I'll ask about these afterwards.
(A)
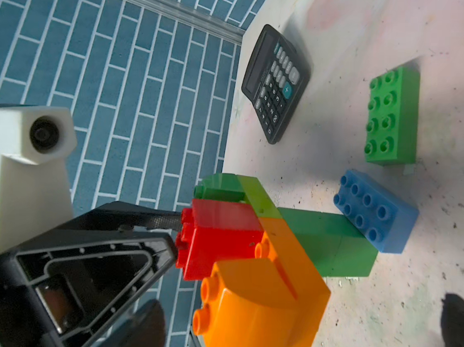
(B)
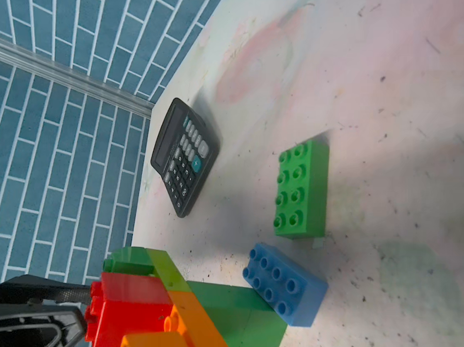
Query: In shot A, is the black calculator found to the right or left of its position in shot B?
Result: right
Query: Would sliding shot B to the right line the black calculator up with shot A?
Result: yes
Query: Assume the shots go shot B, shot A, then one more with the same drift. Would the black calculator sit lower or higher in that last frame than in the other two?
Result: higher
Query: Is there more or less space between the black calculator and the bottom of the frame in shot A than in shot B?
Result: more
